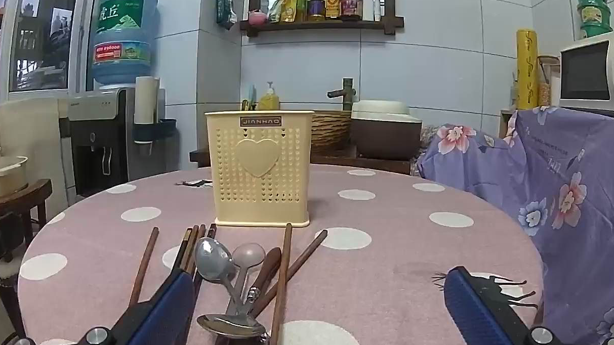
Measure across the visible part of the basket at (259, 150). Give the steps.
True size ~ 12.9 cm
Edges: (211, 168), (308, 168)
Size in the image = 308 - 211 = 97 px
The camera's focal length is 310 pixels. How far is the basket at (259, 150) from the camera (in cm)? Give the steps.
Depth = focal length * true size / size in the image = 310 * 12.9 / 97 = 41.2 cm
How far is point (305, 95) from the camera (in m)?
1.437
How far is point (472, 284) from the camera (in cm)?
9.1
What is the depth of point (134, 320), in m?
0.072
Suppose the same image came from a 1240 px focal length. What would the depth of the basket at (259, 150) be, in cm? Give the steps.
Depth = focal length * true size / size in the image = 1240 * 12.9 / 97 = 164.9 cm
